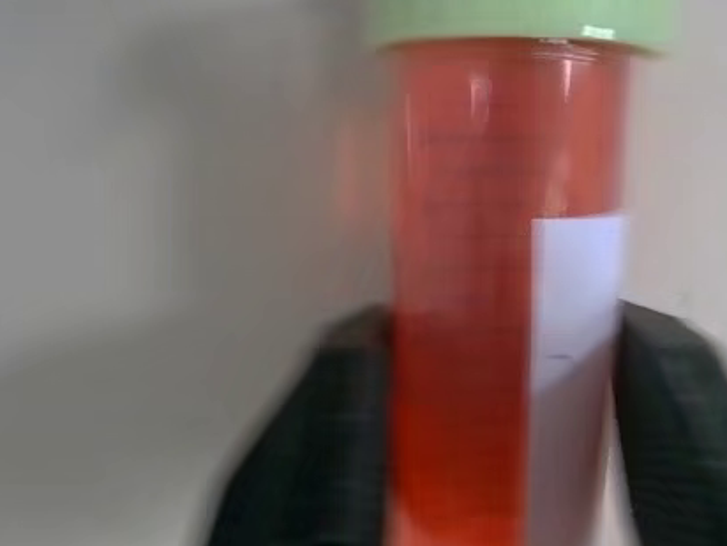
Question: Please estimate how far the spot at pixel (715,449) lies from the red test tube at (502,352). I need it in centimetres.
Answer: 3 cm

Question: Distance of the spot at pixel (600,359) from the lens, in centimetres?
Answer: 9 cm

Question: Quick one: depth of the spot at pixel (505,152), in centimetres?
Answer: 8 cm

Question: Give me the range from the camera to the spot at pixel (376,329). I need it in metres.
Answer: 0.09 m

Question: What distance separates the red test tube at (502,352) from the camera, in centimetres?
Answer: 8 cm

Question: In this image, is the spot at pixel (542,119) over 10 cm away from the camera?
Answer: No

